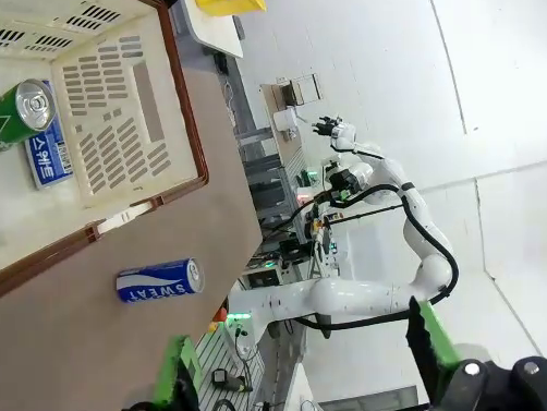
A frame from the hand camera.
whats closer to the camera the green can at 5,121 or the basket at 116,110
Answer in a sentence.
Of the green can at 5,121 and the basket at 116,110, the camera is closer to the green can.
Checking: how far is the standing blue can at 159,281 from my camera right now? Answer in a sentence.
The camera sees the standing blue can at 159,281 at a depth of 54.6 cm.
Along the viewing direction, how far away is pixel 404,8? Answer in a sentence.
Pixel 404,8 sits 350.5 cm from the camera.
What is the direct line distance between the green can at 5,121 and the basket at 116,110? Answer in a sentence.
The basket at 116,110 lies at a distance from the green can at 5,121 of about 22.0 cm.
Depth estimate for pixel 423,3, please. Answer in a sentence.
Measured from the camera, pixel 423,3 is 344.4 cm away.
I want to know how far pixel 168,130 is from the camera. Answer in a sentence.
Pixel 168,130 is at a depth of 48.7 cm.
